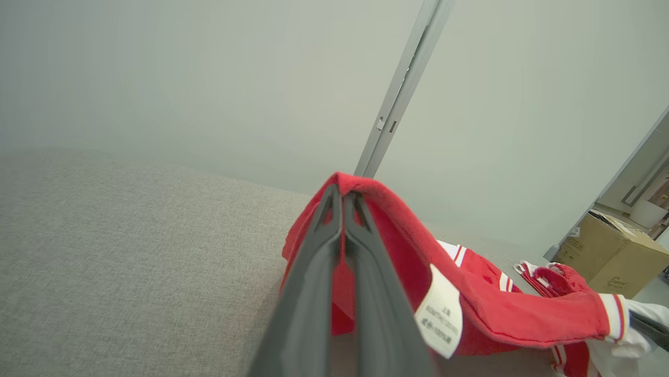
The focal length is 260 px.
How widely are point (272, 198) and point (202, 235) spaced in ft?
0.417

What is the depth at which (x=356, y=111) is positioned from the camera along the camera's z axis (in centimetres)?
65.1

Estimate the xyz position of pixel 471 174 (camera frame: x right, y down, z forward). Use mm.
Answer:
(431, -21, 801)

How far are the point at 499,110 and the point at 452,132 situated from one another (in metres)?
0.144

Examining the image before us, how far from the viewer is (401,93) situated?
64.9cm

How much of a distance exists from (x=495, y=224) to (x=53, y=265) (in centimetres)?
108.5

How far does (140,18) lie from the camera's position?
455mm

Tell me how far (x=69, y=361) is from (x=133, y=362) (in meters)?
0.036

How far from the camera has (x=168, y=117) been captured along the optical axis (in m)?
0.558

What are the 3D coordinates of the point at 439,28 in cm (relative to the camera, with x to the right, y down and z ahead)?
(24.4, -35.3, 58.4)

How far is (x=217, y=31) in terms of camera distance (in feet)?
1.641

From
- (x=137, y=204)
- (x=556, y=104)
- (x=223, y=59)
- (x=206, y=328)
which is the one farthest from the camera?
(x=556, y=104)

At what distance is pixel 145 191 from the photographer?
0.304m

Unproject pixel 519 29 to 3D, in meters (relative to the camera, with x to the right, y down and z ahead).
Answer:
(0.454, -0.371, 0.607)

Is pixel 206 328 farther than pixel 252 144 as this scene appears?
No

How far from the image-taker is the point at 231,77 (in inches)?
21.79

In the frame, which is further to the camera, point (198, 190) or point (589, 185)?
point (589, 185)

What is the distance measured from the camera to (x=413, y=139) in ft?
2.356

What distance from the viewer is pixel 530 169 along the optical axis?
824 mm

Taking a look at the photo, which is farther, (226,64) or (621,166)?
(621,166)

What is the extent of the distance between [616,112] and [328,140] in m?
0.904

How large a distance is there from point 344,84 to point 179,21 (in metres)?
0.355

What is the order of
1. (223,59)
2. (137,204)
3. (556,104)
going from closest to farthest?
(137,204), (223,59), (556,104)
